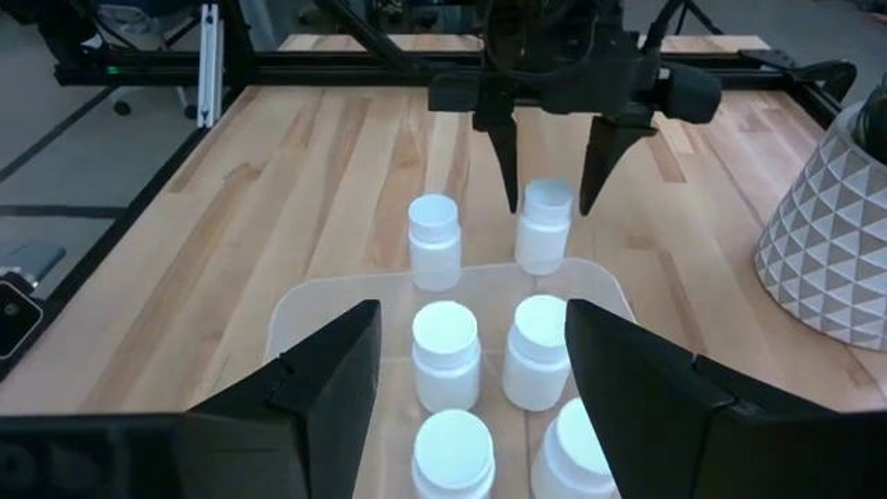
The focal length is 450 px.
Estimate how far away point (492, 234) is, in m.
0.409
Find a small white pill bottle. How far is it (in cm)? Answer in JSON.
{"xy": [546, 212], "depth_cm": 33.0}
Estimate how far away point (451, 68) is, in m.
0.608
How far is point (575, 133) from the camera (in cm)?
52.2
